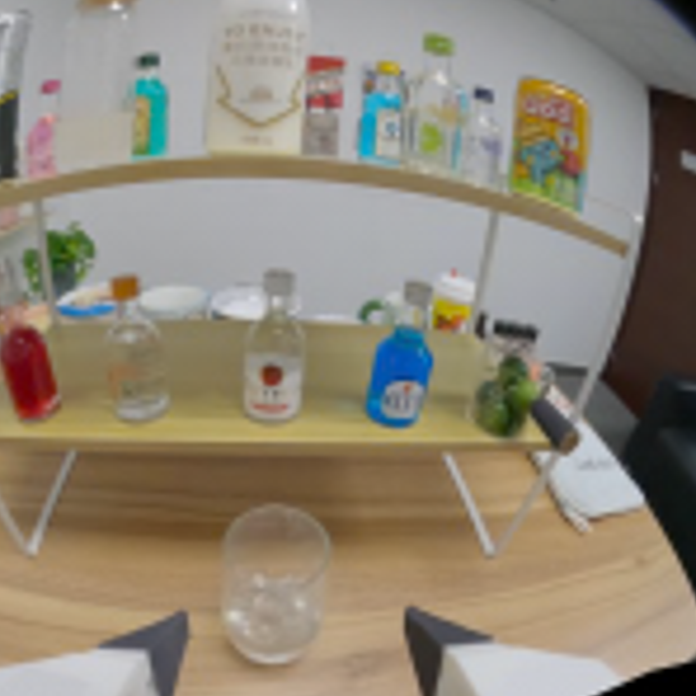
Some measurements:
The picture puts the spot at x=190, y=237 at a depth of 189 centimetres.
The distance from the spot at x=190, y=237 to the spot at x=171, y=425 is 186 centimetres.
The spot at x=514, y=279 sits 233 centimetres from the camera.
Relative to the camera, the spot at x=35, y=453 sits at a depth of 39 centimetres.
The distance separating the spot at x=35, y=453 and the spot at x=124, y=402 is roughly 30 centimetres.
The spot at x=279, y=674 lies at a distance from the spot at x=514, y=279 of about 245 centimetres.
